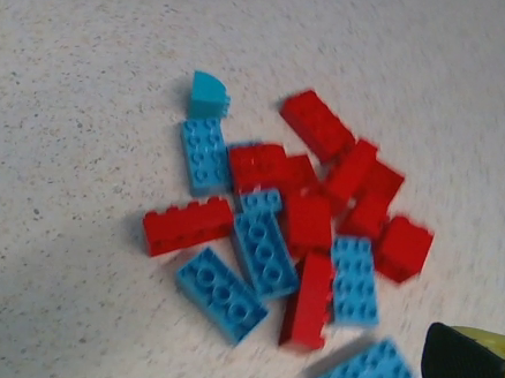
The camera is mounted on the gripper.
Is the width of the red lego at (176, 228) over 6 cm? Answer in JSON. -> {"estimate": false}
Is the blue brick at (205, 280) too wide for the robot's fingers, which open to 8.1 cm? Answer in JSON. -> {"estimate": false}
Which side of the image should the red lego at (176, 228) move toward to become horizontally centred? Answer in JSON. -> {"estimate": "right"}
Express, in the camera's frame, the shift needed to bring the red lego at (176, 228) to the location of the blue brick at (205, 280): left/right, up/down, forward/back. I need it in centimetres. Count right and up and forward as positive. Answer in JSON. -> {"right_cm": 2.0, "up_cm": -3.7, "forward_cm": 0.0}
